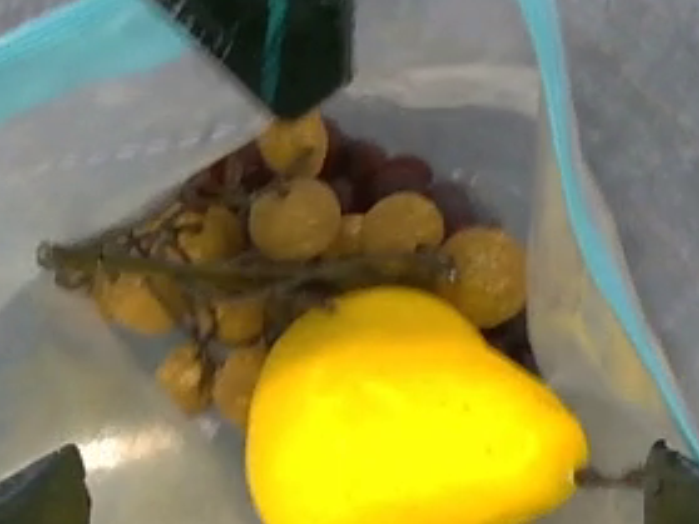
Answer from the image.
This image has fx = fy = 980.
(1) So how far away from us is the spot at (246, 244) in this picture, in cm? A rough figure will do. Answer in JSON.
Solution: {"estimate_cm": 27}
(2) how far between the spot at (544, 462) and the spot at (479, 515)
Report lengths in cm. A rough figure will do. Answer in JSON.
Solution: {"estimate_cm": 2}
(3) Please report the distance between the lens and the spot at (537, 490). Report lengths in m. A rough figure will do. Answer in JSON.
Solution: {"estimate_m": 0.22}
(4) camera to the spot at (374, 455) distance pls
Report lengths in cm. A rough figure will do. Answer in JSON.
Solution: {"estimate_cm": 23}
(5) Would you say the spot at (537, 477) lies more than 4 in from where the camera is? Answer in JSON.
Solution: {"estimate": true}
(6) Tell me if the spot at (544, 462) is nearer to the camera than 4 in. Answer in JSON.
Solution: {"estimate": false}
